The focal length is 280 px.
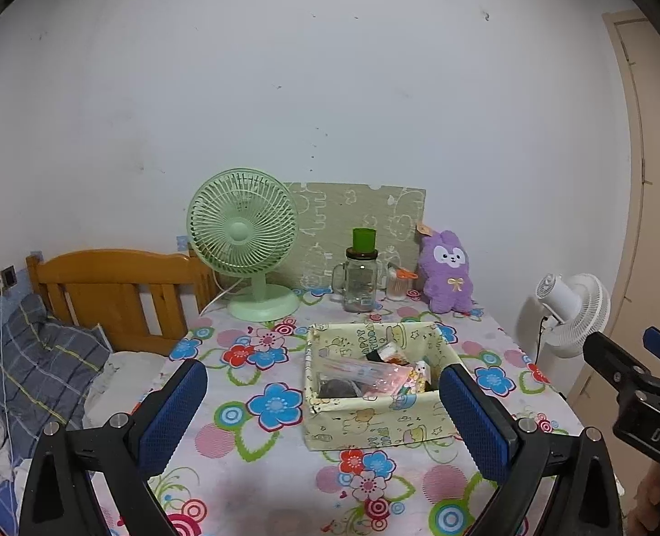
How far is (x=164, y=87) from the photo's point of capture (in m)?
0.56

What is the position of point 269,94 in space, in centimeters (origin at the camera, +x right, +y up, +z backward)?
(-14.7, 43.9, -59.6)

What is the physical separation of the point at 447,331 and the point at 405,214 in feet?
1.06

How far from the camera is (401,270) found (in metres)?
0.68

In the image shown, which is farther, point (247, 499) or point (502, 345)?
point (502, 345)

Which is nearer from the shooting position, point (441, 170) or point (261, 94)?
point (261, 94)

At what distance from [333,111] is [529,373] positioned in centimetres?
72.3

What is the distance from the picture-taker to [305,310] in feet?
2.11

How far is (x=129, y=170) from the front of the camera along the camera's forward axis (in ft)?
2.06

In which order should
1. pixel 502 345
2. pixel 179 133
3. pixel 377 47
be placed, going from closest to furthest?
pixel 502 345, pixel 377 47, pixel 179 133

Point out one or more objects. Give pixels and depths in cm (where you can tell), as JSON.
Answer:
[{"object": "flowered tablecloth", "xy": [272, 473], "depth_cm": 25.3}, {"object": "green desk fan", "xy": [243, 241], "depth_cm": 48.5}, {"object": "glass mug jar", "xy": [360, 280]}, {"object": "wooden headboard", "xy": [113, 289], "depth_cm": 71.0}, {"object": "small toothpick jar", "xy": [398, 284], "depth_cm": 68.2}, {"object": "green patterned board", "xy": [360, 212], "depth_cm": 70.9}]

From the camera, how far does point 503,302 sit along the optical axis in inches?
31.79

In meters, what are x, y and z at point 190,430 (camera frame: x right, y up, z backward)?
(-0.187, -0.217, -0.295)

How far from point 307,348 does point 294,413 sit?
103 mm

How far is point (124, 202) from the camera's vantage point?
657 mm

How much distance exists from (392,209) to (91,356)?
3.321 feet

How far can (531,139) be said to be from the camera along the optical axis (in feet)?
2.09

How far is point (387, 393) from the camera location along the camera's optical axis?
1.051ft
